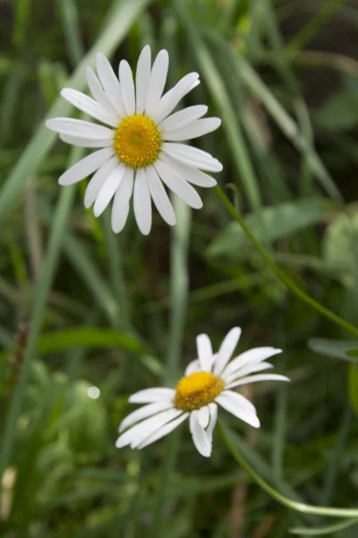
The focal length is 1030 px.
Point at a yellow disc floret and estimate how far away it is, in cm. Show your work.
Pixel: (137, 141)
Edge pixels: (136, 114), (139, 167)
Span in the image = √((139 − 136)² + (167 − 114)²) = 53 px
True span ≈ 1.4 cm
Depth = focal length × true span / span in the image = 1030 × 1.4 / 53 = 27.2 cm
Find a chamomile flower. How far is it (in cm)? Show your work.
Pixel: (137, 140)
Edge pixels: (101, 54), (148, 233)
Span in the image = √((148 − 101)² + (233 − 54)²) = 185 px
True span ≈ 4.8 cm
Depth = focal length × true span / span in the image = 1030 × 4.8 / 185 = 26.7 cm
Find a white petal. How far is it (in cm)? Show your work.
Pixel: (142, 79)
Edge pixels: (139, 113), (146, 45)
Span in the image = √((146 − 139)² + (113 − 45)²) = 68 px
True span ≈ 1.7 cm
Depth = focal length × true span / span in the image = 1030 × 1.7 / 68 = 25.8 cm
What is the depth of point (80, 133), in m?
0.267
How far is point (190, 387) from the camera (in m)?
0.282
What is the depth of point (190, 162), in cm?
25.8
